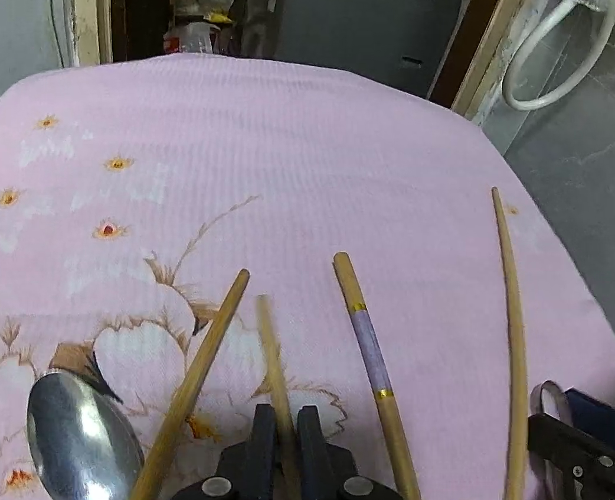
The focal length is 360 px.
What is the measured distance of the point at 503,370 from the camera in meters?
0.15

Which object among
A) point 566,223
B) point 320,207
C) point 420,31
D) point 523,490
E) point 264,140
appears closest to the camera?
point 523,490

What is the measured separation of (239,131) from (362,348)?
0.498 ft

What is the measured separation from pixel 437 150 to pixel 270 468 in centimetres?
26.5

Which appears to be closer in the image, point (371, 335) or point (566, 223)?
point (371, 335)

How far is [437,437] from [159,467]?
106mm

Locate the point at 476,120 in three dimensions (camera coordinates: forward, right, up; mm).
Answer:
(674, 351, 287)

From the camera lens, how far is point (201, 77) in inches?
9.77

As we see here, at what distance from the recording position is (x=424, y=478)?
0.11m

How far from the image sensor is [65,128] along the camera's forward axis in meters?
0.19

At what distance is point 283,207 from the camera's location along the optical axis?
0.614ft

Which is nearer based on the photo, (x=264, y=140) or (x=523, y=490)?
(x=523, y=490)

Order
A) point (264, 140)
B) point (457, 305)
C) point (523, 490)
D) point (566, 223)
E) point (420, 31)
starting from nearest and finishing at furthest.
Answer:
1. point (523, 490)
2. point (457, 305)
3. point (264, 140)
4. point (566, 223)
5. point (420, 31)

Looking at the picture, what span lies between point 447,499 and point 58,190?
23.6cm

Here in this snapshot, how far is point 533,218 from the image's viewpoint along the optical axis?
0.860 feet

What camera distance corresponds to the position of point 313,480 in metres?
0.07

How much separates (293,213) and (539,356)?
0.511ft

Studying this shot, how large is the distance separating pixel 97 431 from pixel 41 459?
24 mm

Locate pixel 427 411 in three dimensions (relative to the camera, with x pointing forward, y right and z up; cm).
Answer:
(13.2, 5.0, -6.3)

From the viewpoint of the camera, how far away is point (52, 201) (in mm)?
156

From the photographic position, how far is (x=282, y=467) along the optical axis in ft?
0.34

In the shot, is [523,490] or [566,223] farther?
[566,223]

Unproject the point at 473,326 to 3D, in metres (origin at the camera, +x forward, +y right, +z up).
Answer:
(0.167, 0.084, -0.035)
